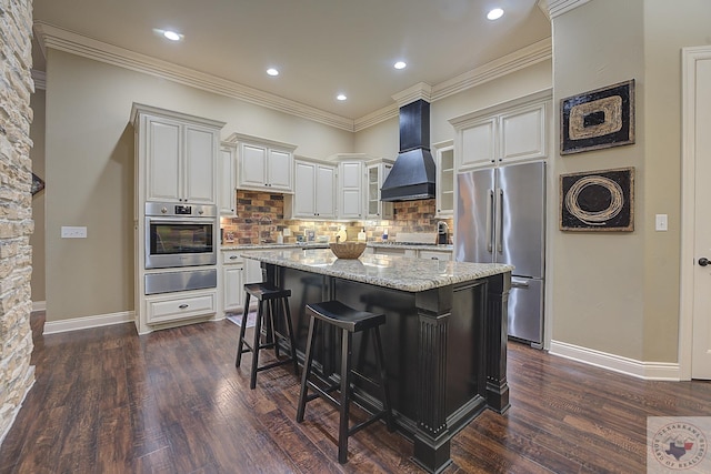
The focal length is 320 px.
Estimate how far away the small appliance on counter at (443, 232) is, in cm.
474.4
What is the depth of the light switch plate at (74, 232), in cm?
362.9
